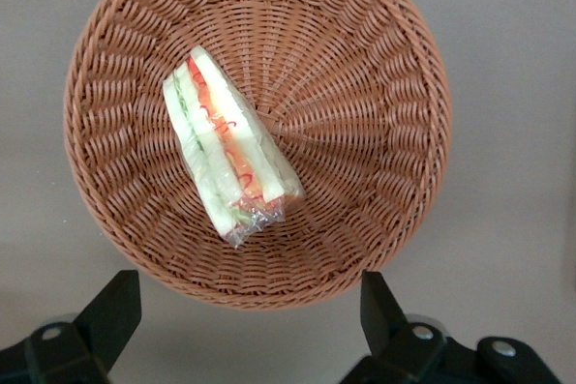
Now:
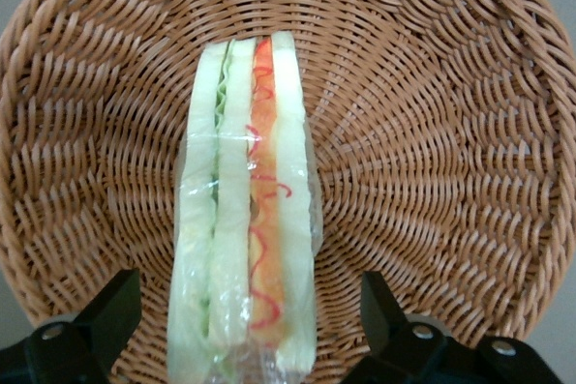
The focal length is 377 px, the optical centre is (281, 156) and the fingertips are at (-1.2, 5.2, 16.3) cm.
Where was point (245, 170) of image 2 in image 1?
[210, 128]
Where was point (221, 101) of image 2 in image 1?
[183, 104]
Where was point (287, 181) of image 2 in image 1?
[231, 119]
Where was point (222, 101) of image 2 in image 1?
[183, 103]
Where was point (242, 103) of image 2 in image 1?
[192, 97]
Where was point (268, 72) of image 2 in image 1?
[199, 74]
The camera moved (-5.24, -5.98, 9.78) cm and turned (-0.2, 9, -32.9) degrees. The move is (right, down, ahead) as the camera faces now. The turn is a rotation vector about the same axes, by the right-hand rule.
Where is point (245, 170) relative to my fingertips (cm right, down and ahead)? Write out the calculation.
In image 1: (210, 128)
Lens distortion: small
With the camera's turn undone = (210, 128) rotated by (0.2, -9, 32.9) degrees = (178, 73)
Shift in y = 73 - 170 = -97 px
Pixels from centre = 73 - 156 = -83 px
Depth = (focal length * move down - pixels from centre * move ahead) / shift = (377 * (-5.98) - (-83) * 9.78) / (-97) = (-2254.46 - (-811.74)) / (-97) = -1442.72 / (-97) = 14.9 cm
Right of the camera = (x - centre x) * depth / focal length = (245 - 281) * 14.9 / 377 = -1.4 cm
Down from the camera = (y - centre y) * depth / focal length = (170 - 156) * 14.9 / 377 = 0.6 cm
From the fingertips = (right, down, depth) - fingertips = (-1.4, 0.6, 14.9) - (-1.2, 5.2, 16.3) = (-0.2, -4.6, -1.4) cm
Would the fingertips close on that exact spot? no
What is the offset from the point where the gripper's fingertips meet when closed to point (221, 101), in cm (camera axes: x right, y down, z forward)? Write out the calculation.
In image 1: (183, 104)
Lens distortion: small
With the camera's turn undone = (183, 104) rotated by (0.2, -9, 32.9) degrees = (167, 36)
Shift in y = 36 - 101 = -65 px
Pixels from centre = 36 - 156 = -120 px
Depth = (focal length * move down - pixels from centre * move ahead) / shift = (377 * (-5.98) - (-120) * 9.78) / (-65) = (-2254.46 - (-1173.6)) / (-65) = -1080.86 / (-65) = 16.6 cm
Right of the camera = (x - centre x) * depth / focal length = (221 - 281) * 16.6 / 377 = -2.6 cm
Down from the camera = (y - centre y) * depth / focal length = (101 - 156) * 16.6 / 377 = -2.4 cm
From the fingertips = (right, down, depth) - fingertips = (-2.6, -2.4, 16.6) - (-1.2, 5.2, 16.3) = (-1.4, -7.6, 0.3) cm
Would the fingertips close on that exact spot? no
